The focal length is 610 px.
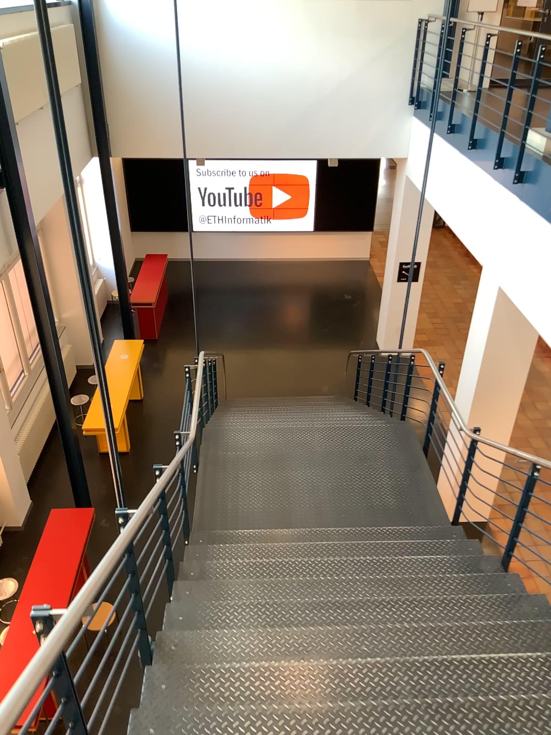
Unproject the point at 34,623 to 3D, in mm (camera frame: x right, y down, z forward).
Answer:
(-589, 646, 1498)

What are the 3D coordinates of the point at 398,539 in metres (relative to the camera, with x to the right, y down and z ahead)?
(0.92, 1.33, 4.51)

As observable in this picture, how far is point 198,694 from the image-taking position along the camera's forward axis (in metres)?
2.58

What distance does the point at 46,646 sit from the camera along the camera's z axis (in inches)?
50.2

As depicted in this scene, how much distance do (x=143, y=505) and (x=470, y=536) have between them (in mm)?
3052

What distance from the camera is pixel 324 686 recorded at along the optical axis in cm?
259

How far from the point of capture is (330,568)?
3945mm

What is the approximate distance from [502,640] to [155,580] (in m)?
1.80

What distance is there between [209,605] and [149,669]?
0.69 m

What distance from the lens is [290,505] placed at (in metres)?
4.97

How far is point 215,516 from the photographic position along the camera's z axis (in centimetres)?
498

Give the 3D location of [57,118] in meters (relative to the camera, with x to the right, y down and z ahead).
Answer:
(-0.67, -0.75, 1.89)

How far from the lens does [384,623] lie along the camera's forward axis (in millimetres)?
3174

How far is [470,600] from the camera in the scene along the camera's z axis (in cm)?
349

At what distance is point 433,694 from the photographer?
2.53 metres
